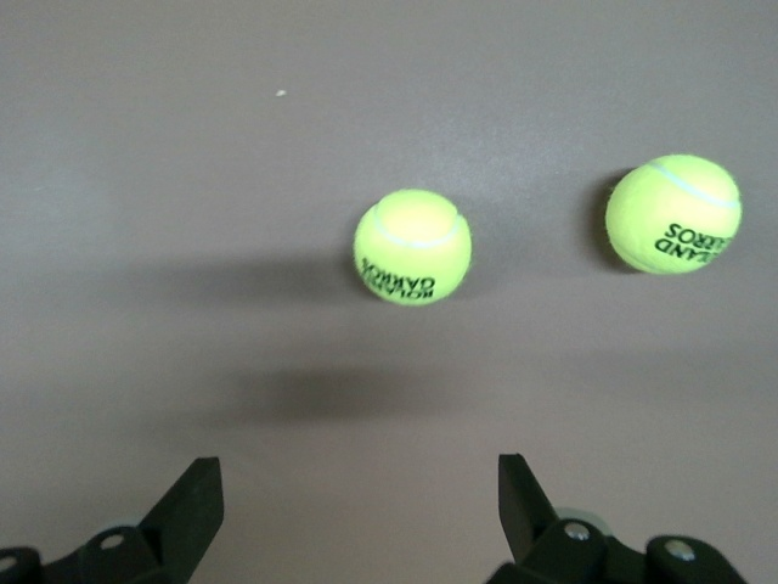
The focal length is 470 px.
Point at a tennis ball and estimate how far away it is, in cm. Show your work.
Pixel: (411, 237)
Edges: (354, 247), (471, 247)
Span in the image = 471 − 354 = 117 px
True span ≈ 6.6 cm
Distance from the camera = focal length × true span / span in the image = 470 × 6.6 / 117 = 26.5 cm
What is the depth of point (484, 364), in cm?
31.9
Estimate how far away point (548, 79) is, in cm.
29.5
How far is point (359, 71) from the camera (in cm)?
29.4
